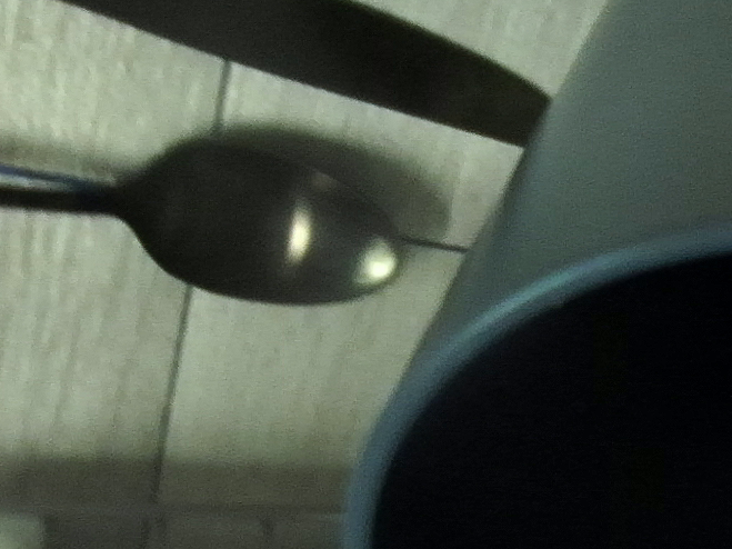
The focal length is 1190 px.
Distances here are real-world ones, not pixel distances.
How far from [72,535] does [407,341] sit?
10.5 cm

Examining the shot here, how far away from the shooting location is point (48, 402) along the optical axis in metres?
0.328

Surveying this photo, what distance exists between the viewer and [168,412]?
0.332 metres

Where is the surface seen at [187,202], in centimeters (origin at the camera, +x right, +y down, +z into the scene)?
(-4.0, -1.7, 29.7)

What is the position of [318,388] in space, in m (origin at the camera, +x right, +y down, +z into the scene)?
(-0.012, 0.030, 0.331)

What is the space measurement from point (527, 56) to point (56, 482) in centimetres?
16.7

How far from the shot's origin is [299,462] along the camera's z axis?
341mm

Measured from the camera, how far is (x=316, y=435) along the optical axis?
338 mm

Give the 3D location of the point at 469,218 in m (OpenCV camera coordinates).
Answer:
(0.027, -0.014, 0.311)

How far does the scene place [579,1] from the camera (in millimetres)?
287

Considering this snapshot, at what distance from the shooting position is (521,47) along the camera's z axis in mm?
292

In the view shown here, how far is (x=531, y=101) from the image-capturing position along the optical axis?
297 millimetres

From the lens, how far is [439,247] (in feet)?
1.033

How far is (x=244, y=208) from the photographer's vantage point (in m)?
0.296
